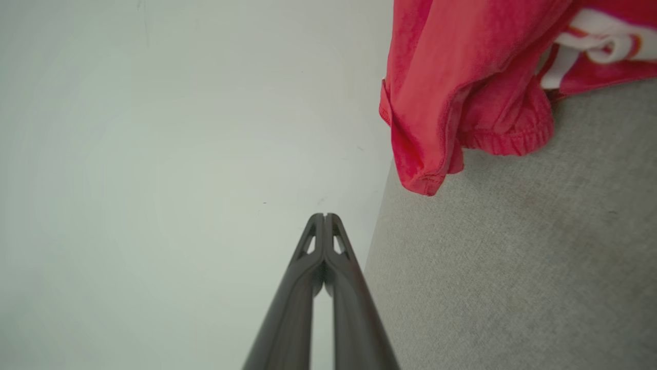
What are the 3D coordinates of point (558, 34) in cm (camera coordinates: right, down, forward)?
(8.4, -5.5, 8.7)

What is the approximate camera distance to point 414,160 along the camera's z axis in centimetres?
14.6

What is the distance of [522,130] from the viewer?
0.116 metres

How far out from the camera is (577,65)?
0.307ft

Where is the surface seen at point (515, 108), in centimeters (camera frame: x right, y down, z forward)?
(8.5, -3.4, 11.1)

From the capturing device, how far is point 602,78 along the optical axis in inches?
3.55

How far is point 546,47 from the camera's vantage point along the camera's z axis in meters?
0.091

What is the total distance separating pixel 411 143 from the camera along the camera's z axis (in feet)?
0.481

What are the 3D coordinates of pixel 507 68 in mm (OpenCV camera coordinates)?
(73, -47, 99)

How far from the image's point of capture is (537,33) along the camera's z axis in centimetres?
8.6

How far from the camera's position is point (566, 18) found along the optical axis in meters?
0.082

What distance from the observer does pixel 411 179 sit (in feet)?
0.481
